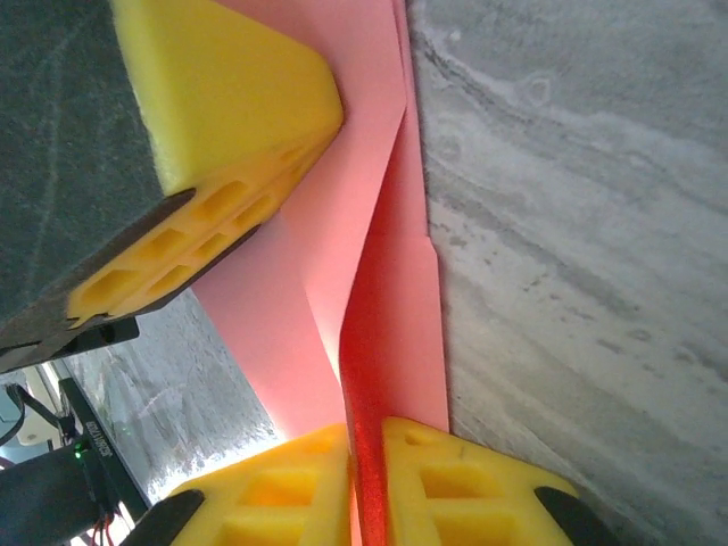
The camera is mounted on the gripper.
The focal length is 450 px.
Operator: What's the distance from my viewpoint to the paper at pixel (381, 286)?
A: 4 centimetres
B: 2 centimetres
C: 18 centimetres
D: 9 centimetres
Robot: D: 9 centimetres
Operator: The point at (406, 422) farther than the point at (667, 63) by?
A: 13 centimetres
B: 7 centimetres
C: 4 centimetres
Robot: C: 4 centimetres
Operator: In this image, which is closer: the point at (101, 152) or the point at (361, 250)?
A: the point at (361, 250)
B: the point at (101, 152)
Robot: B: the point at (101, 152)
